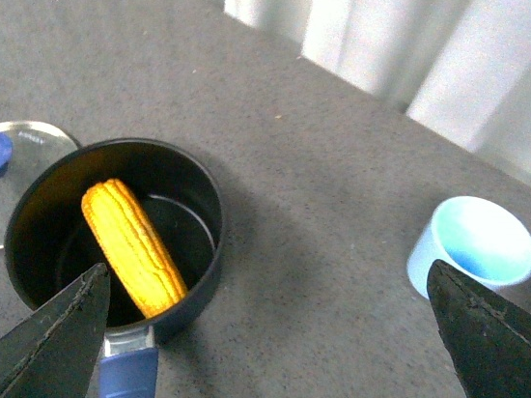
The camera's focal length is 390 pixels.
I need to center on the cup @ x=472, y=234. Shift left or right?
Right
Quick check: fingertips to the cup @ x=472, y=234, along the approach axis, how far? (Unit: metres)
Approx. 0.193 m
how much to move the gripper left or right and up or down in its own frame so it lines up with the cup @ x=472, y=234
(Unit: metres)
Right: 0.198 m, down: 0.134 m
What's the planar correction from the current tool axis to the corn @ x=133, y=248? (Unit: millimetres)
Left: 95 mm, down: 139 mm
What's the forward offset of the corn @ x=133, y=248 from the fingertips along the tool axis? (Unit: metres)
Approx. 0.179 m
